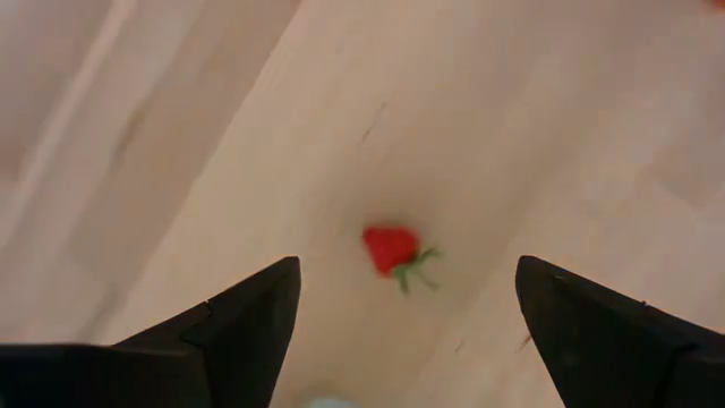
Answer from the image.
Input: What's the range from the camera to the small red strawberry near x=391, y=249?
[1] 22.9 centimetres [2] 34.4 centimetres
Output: [1] 22.9 centimetres
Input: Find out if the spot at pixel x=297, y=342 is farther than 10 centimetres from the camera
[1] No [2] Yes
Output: [2] Yes
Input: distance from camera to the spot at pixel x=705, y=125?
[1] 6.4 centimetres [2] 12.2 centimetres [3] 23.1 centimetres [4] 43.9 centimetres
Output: [3] 23.1 centimetres
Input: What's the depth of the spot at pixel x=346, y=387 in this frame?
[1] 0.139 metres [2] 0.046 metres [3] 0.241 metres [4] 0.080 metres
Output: [3] 0.241 metres
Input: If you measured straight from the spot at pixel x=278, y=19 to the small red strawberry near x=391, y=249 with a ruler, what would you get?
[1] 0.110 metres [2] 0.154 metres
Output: [2] 0.154 metres
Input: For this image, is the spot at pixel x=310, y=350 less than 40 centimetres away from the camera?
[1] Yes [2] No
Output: [1] Yes
